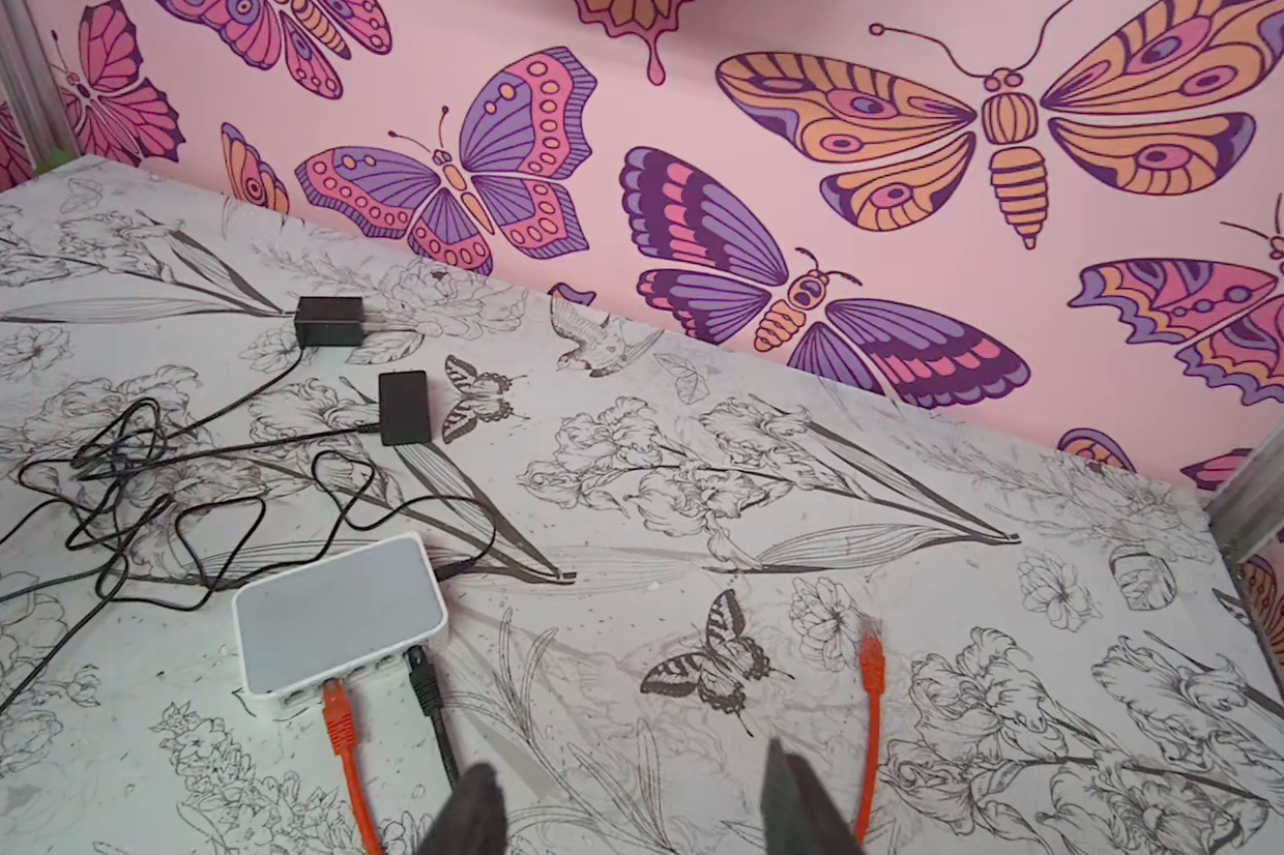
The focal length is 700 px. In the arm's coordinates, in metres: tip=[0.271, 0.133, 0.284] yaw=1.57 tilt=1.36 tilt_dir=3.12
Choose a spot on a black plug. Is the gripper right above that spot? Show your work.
Black plug: at (426, 671)
Going straight down, the gripper lands: below the picture
Offset right in the picture ≈ -0.081 m
Offset up in the picture ≈ 0.166 m
Picture right, in the arm's axes = (cos(yaw), sin(yaw)) = (cos(1.57), sin(1.57)) = (0.001, 1.000)
Picture up, in the arm's axes = (-sin(yaw), cos(yaw)) = (-1.000, 0.001)
Move = offset right × picture right + offset up × picture up = -0.081 × (0.001, 1.000) + 0.166 × (-1.000, 0.001) = (-0.166, -0.081) m
New position = tip + move = (0.271, 0.133) + (-0.166, -0.081) = (0.105, 0.052) m
Length of the move = √((-0.166)² + (-0.081)²) = 0.185 m
Lined up (within 0.02 m)? 0.185 ≥ 0.02, so no
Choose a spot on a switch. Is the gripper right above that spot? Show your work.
Switch: at (338, 619)
Going straight down, the gripper lands: below the picture
Offset right in the picture ≈ -0.133 m
Offset up in the picture ≈ 0.189 m
Picture right, in the arm's axes = (cos(yaw), sin(yaw)) = (cos(1.57), sin(1.57)) = (0.001, 1.000)
Picture up, in the arm's axes = (-sin(yaw), cos(yaw)) = (-1.000, 0.001)
Move = offset right × picture right + offset up × picture up = -0.133 × (0.001, 1.000) + 0.189 × (-1.000, 0.001) = (-0.189, -0.133) m
New position = tip + move = (0.271, 0.133) + (-0.189, -0.133) = (0.082, 0.000) m
Length of the move = √((-0.189)² + (-0.133)²) = 0.231 m
Lined up (within 0.02 m)? 0.231 ≥ 0.02, so no
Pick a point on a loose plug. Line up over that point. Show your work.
Loose plug: at (871, 655)
Going straight down, the gripper lands: below the picture
Offset right in the picture ≈ 0.177 m
Offset up in the picture ≈ 0.197 m
Picture right, in the arm's axes = (cos(yaw), sin(yaw)) = (cos(1.57), sin(1.57)) = (0.001, 1.000)
Picture up, in the arm's axes = (-sin(yaw), cos(yaw)) = (-1.000, 0.001)
Move = offset right × picture right + offset up × picture up = 0.177 × (0.001, 1.000) + 0.197 × (-1.000, 0.001) = (-0.197, 0.177) m
New position = tip + move = (0.271, 0.133) + (-0.197, 0.177) = (0.074, 0.310) m
Length of the move = √((-0.197)² + 0.177²) = 0.265 m
Lined up already (within 0.02 m)? 0.265 ≥ 0.02, so no
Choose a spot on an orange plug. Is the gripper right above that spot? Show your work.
Orange plug: at (338, 709)
Going straight down, the gripper lands: below the picture
Offset right in the picture ≈ -0.121 m
Offset up in the picture ≈ 0.146 m
Picture right, in the arm's axes = (cos(yaw), sin(yaw)) = (cos(1.57), sin(1.57)) = (0.001, 1.000)
Picture up, in the arm's axes = (-sin(yaw), cos(yaw)) = (-1.000, 0.001)
Move = offset right × picture right + offset up × picture up = -0.121 × (0.001, 1.000) + 0.146 × (-1.000, 0.001) = (-0.146, -0.121) m
New position = tip + move = (0.271, 0.133) + (-0.146, -0.121) = (0.125, 0.012) m
Length of the move = √((-0.146)² + (-0.121)²) = 0.190 m
Lined up (within 0.02 m)? 0.190 ≥ 0.02, so no
